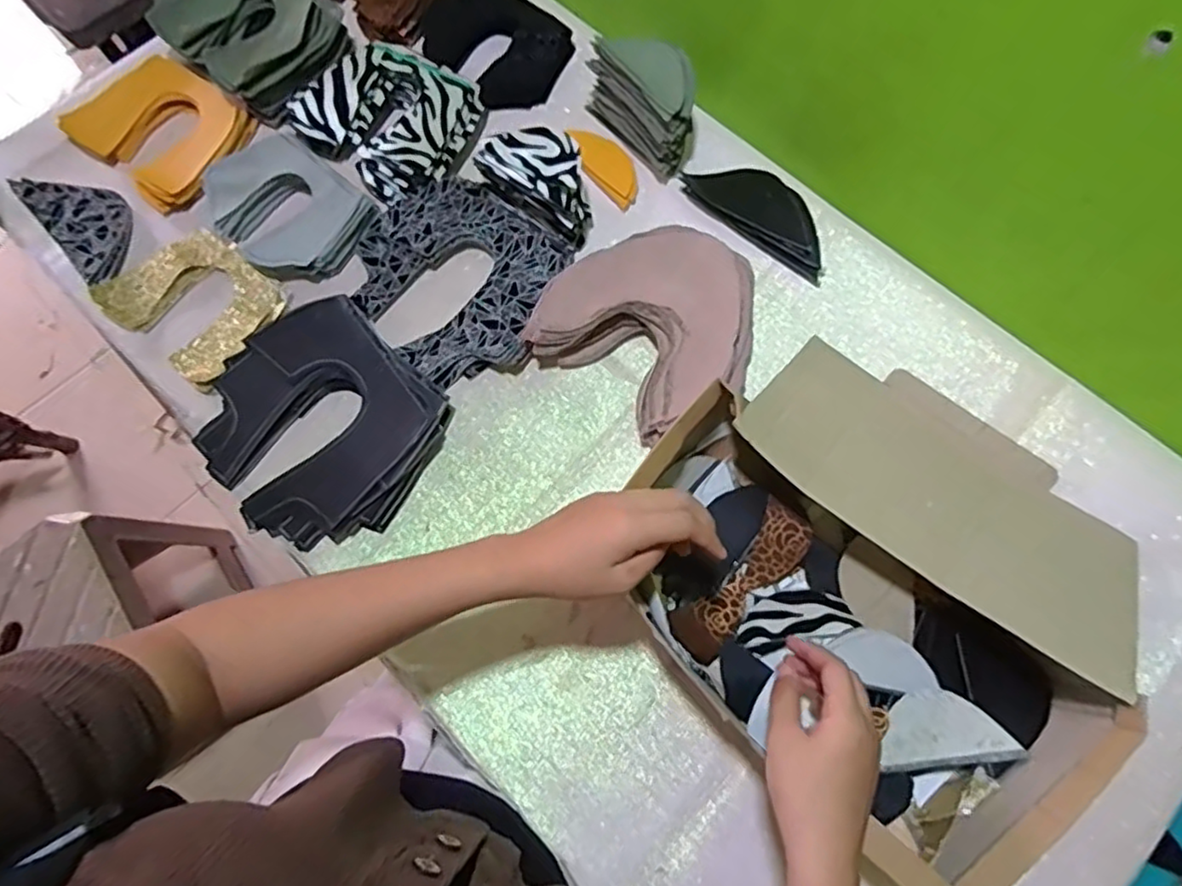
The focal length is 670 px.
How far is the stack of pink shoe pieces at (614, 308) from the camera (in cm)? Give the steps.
Edges: (542, 365), (734, 251)
Actual span ≈ 20.6 cm
Span in the image = √((734 - 542)² + (365 - 251)²) = 223 px
Depth = focal length × actual span / span in the image = 670 × 20.6 / 223 = 61.9 cm
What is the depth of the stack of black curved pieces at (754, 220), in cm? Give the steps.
Edges: (681, 174), (821, 271)
Actual span ≈ 16.8 cm
Span in the image = √((821 - 681)² + (271 - 174)²) = 170 px
Depth = focal length × actual span / span in the image = 670 × 16.8 / 170 = 66.2 cm
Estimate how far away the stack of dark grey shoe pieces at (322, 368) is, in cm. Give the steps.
Edges: (245, 521), (406, 361)
Actual span ≈ 20.2 cm
Span in the image = √((406 - 245)² + (521 - 361)²) = 227 px
Depth = focal length × actual span / span in the image = 670 × 20.2 / 227 = 59.6 cm
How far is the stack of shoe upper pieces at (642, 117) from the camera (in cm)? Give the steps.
Edges: (661, 40), (661, 182)
Actual span ≈ 14.2 cm
Span in the image = 182 - 40 = 142 px
Depth = focal length × actual span / span in the image = 670 × 14.2 / 142 = 67.0 cm
